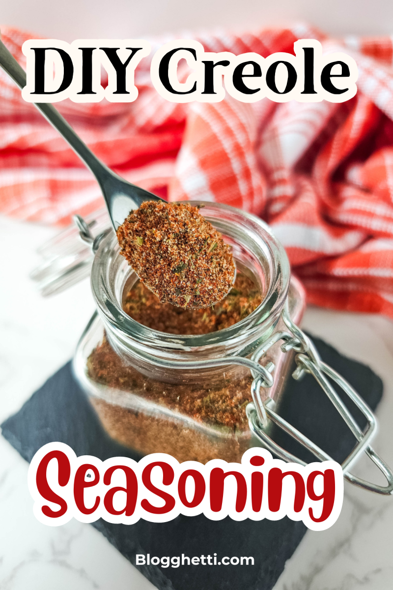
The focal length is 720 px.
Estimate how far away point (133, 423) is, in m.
0.229
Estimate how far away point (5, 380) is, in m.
0.293
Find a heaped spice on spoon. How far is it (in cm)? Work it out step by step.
Pixel: (178, 253)
Edges: (129, 213), (225, 295)
Size in pixels = √((225 − 129)² + (295 − 213)²) = 126 px
Real size ≈ 3.7 cm
Depth = focal length × real size / size in pixels = 720 × 3.7 / 126 = 21.1 cm
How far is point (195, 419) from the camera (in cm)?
21.8
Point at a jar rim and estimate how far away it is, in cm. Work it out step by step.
Pixel: (199, 341)
Edges: (98, 309), (287, 261)
Size in pixels = √((287 − 98)² + (309 − 261)²) = 195 px
Real size ≈ 5.9 cm
Depth = focal length × real size / size in pixels = 720 × 5.9 / 195 = 21.8 cm
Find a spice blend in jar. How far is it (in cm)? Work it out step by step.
Pixel: (177, 396)
Edges: (154, 451), (239, 272)
Size in pixels = √((239 − 154)² + (451 − 272)²) = 198 px
Real size ≈ 6.3 cm
Depth = focal length × real size / size in pixels = 720 × 6.3 / 198 = 22.9 cm
